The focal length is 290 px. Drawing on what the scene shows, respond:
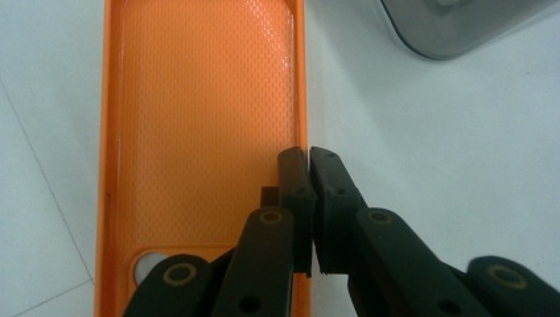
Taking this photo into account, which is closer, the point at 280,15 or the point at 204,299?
the point at 204,299

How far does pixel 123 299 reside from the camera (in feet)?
0.318

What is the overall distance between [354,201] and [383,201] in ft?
0.169

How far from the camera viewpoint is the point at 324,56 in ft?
0.392

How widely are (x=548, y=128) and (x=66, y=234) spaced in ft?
0.671

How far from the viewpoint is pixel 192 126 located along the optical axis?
100 mm

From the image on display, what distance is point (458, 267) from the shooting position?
0.117 metres

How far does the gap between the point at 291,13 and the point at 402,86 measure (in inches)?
2.15

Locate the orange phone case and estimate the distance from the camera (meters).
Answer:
(198, 112), 0.101 meters

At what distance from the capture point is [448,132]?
0.391 ft

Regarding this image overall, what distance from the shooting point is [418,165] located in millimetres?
118

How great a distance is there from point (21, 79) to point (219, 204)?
0.328 feet

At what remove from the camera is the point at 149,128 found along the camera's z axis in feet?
0.327

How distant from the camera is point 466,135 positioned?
0.119 m

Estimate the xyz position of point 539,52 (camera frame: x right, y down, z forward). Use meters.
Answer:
(0.111, -0.045, 0.121)

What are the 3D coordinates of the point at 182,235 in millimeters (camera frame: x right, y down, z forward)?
(-33, 27, 98)

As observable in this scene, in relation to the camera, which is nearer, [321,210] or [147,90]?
[321,210]

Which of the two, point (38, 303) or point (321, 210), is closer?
point (321, 210)
